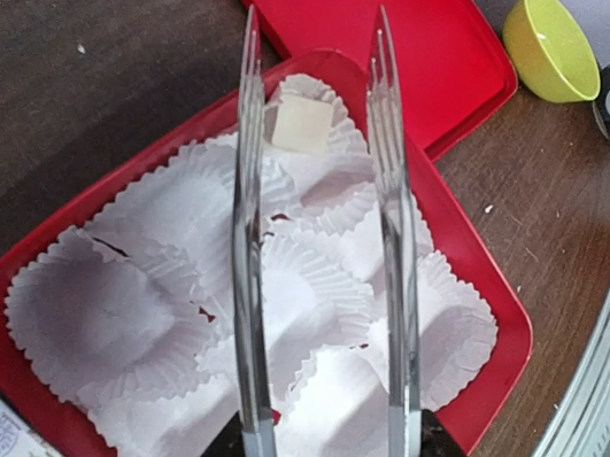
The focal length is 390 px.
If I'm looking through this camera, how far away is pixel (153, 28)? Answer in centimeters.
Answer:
It's about 18.2 cm away.
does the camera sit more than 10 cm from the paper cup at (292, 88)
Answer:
yes
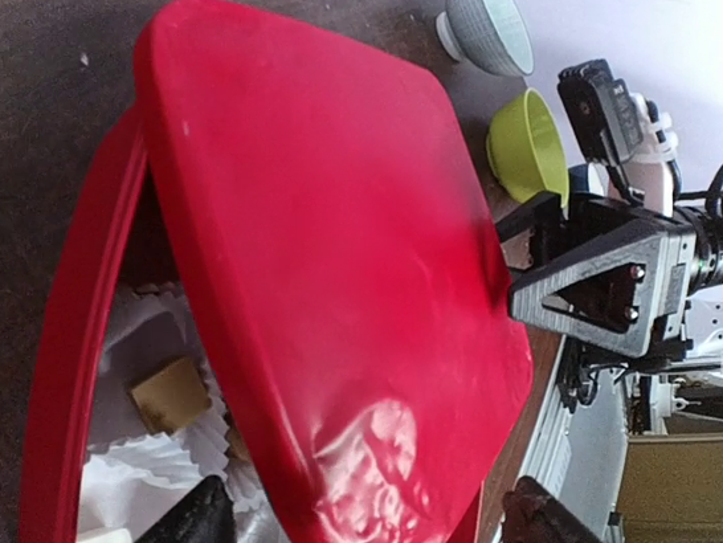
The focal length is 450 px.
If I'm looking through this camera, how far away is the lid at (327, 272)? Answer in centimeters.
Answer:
It's about 11.4 cm away.
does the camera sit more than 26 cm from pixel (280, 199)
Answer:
no
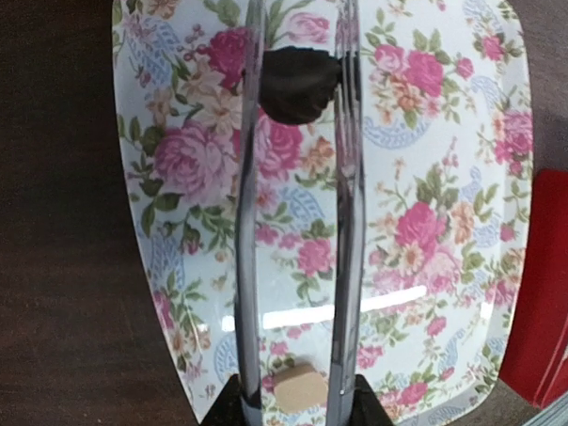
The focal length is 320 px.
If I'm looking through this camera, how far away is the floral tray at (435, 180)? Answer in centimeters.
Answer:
It's about 15.0 cm away.
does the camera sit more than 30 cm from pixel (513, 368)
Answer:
no
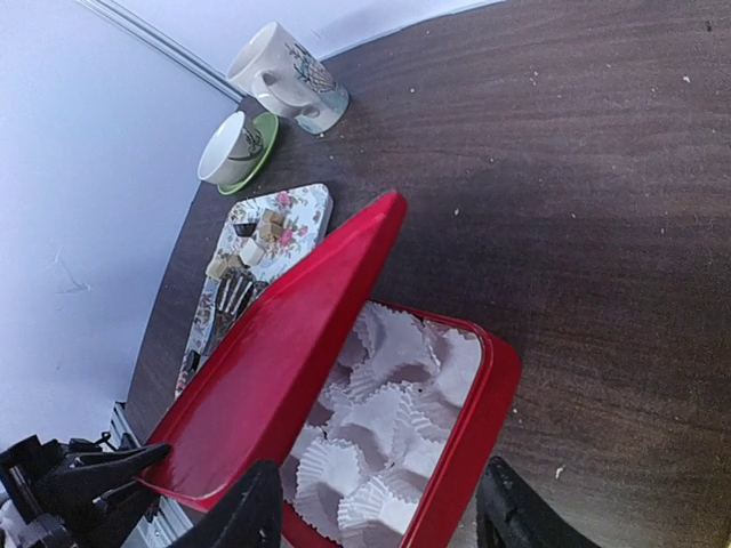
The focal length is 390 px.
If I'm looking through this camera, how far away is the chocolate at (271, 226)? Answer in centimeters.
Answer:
It's about 43.2 cm away.
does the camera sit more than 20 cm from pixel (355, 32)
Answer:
yes
